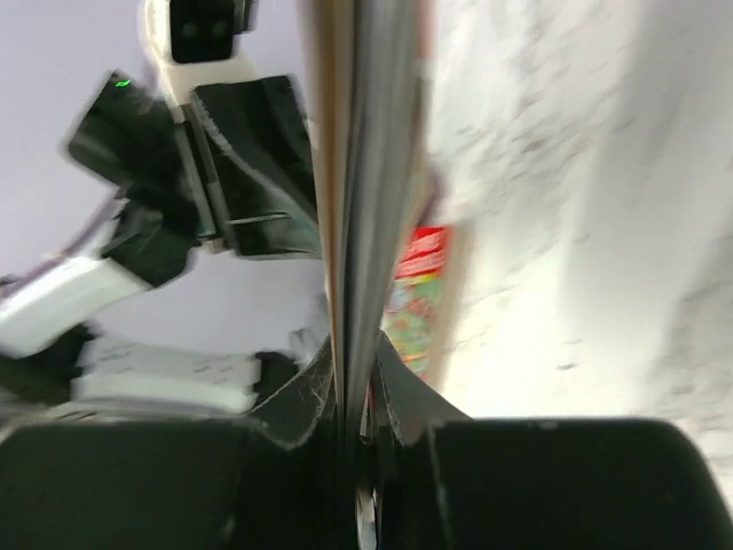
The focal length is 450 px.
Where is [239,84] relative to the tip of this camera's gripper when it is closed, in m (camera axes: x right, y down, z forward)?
(-0.070, -0.131, 0.107)

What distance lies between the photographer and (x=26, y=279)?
0.403 m

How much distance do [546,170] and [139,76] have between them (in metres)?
0.671

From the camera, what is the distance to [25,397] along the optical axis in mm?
471

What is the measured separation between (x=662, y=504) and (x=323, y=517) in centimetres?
4.5

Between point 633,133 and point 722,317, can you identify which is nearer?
point 722,317

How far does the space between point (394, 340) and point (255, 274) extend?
1.519ft

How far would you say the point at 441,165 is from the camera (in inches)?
19.88

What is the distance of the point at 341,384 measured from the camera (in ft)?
0.307

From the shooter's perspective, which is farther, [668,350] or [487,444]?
[668,350]

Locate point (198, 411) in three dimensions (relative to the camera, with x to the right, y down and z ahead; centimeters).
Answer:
(-20.5, 16.8, 55.1)

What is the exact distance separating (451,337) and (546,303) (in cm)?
12.3

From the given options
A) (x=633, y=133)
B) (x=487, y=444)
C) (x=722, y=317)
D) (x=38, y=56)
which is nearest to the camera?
(x=487, y=444)

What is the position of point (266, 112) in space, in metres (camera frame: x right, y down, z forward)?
(-0.056, -0.093, 0.255)

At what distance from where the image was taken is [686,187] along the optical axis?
0.242 metres

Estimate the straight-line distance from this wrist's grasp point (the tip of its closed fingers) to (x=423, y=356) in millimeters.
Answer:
302

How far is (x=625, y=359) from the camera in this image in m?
0.259

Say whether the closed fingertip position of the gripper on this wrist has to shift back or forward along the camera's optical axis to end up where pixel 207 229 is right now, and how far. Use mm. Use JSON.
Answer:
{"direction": "forward", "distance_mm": 126}

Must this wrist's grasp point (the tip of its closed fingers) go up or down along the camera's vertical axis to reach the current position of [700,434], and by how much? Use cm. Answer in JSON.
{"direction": "down", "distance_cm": 5.7}

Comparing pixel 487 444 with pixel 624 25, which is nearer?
pixel 487 444

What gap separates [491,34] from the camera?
45.4cm

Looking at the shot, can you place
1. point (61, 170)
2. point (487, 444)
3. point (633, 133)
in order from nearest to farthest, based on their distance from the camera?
point (487, 444), point (633, 133), point (61, 170)

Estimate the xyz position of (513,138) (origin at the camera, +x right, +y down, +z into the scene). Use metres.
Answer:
(0.131, -0.121, 0.393)

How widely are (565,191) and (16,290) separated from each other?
0.478 m

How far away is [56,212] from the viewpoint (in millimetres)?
742

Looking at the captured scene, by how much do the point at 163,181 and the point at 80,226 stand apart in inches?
21.96

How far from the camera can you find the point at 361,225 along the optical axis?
85mm
